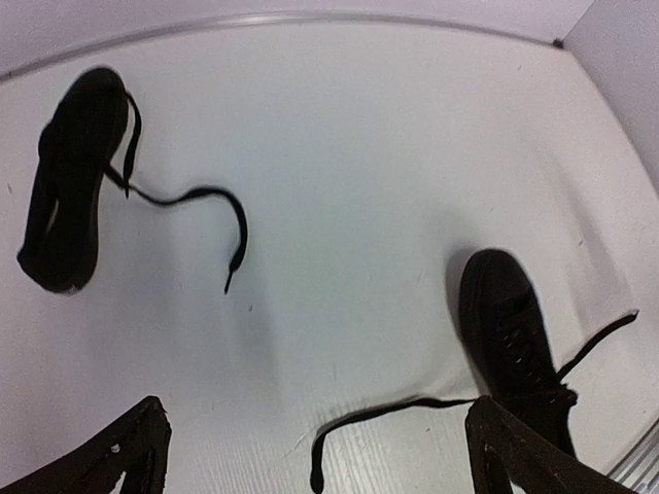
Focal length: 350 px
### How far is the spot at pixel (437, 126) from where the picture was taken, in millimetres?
Looks like 394 millimetres.

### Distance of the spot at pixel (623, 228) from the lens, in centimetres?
About 40.4 centimetres from the camera.

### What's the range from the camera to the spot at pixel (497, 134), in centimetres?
The spot at pixel (497, 134) sits about 41.1 centimetres away.

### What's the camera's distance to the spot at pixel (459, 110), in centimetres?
Somewhere near 41.3 centimetres.

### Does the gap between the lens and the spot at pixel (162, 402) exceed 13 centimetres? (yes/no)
Yes

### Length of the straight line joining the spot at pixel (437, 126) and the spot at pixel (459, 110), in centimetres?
Close to 5.5 centimetres.

